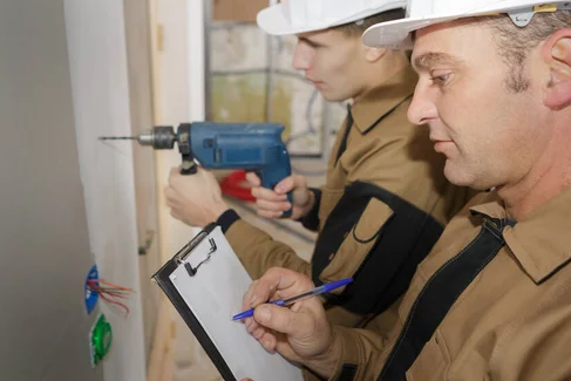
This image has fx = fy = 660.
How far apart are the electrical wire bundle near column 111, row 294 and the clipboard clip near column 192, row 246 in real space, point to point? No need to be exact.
287 millimeters
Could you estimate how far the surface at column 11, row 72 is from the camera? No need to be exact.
670 millimeters
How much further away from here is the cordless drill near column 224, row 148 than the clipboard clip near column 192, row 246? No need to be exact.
359 millimeters
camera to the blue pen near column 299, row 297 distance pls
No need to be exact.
821 millimeters
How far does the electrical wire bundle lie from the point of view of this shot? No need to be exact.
969 millimeters
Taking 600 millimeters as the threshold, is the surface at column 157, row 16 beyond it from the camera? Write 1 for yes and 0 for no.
1
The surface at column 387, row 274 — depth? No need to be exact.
920 millimeters
